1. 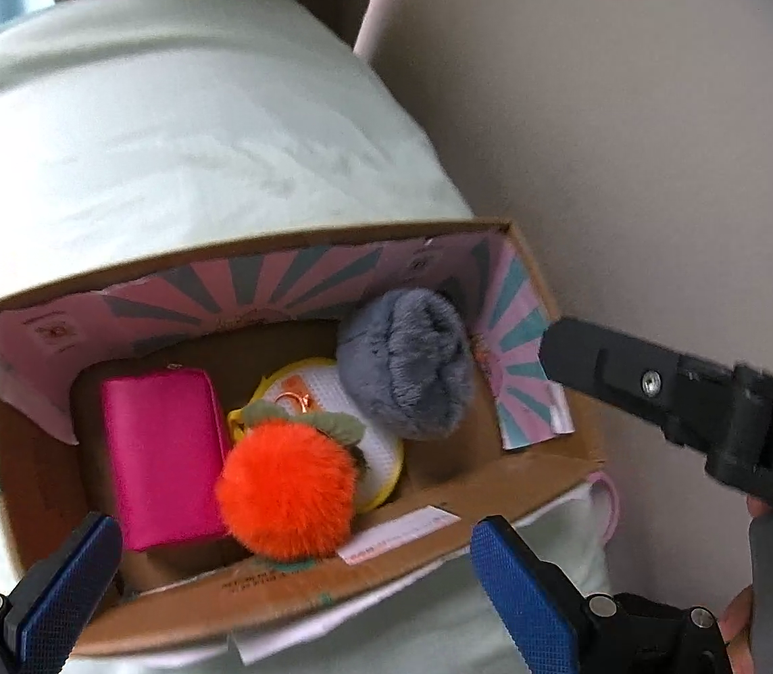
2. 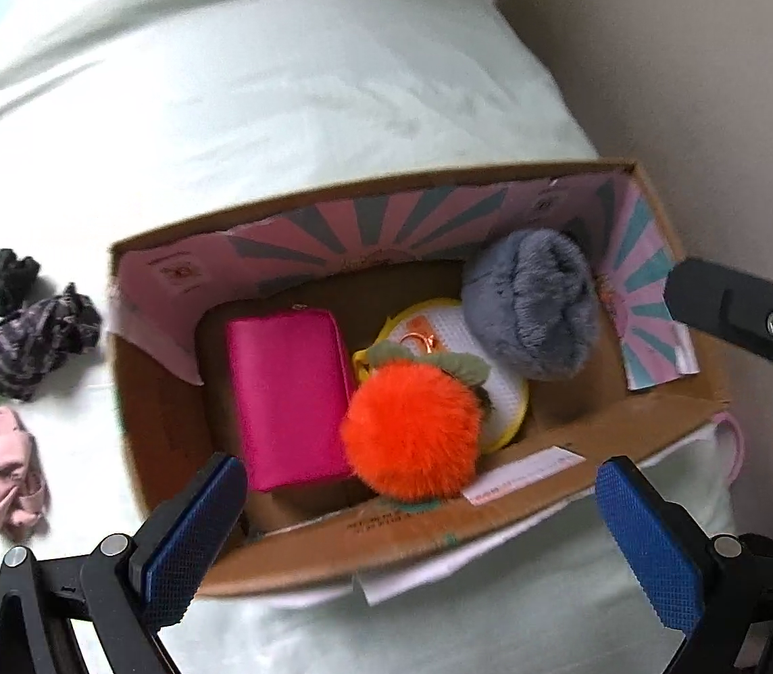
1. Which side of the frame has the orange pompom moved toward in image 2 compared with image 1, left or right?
right
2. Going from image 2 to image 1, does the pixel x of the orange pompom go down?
yes
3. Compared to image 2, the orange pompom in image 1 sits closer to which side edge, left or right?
left
